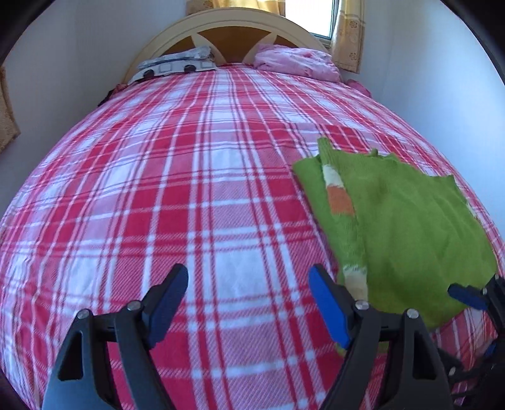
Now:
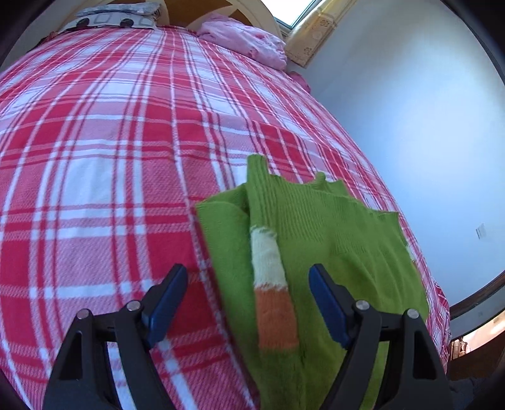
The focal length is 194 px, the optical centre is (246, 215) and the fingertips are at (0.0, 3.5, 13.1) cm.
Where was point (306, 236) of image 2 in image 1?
[360, 174]
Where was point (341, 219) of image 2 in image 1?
[390, 172]
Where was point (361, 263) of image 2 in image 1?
[412, 200]
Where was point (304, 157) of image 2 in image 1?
[363, 143]
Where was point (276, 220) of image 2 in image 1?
[337, 164]
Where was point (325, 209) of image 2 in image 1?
[376, 166]
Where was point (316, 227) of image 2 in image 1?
[368, 173]
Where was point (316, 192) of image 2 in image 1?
[369, 158]
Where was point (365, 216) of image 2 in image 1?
[414, 174]
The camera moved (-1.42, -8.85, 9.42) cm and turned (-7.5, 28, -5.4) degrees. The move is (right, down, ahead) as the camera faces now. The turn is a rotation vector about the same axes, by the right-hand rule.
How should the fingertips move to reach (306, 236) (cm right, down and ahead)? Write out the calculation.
In image 1: (360, 174)
Lens distortion: noticeable, but triangulation still works here
Without the rotation = (360, 174) rotated by (7.5, -28, 5.4) degrees = (260, 160)
Shift in y = 160 - 236 = -76 px
Pixels from centre = 160 - 215 = -55 px
Depth = (focal length × move down - pixels from centre × move ahead) / shift = (194 × (-8.85) - (-55) × 9.42) / (-76) = (-1716.9 - (-518.1)) / (-76) = -1198.8 / (-76) = 15.8 cm
Right of the camera ≈ 5.1 cm
Down from the camera ≈ 1.8 cm
From the fingertips = (right, down, depth) - fingertips = (5.1, 1.8, 15.8) - (0.0, 3.5, 13.1) = (5.1, -1.7, 2.7) cm
Between the fingers? no
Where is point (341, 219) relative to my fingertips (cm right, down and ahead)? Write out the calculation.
In image 1: (390, 172)
Lens distortion: too large to triangulate
Estimated depth ≈ 22.2 cm
Right of the camera ≈ 11.9 cm
Down from the camera ≈ 0.5 cm
From the fingertips = (right, down, depth) - fingertips = (11.9, 0.5, 22.2) - (0.0, 3.5, 13.1) = (11.9, -3.0, 9.1) cm
Between the fingers? no
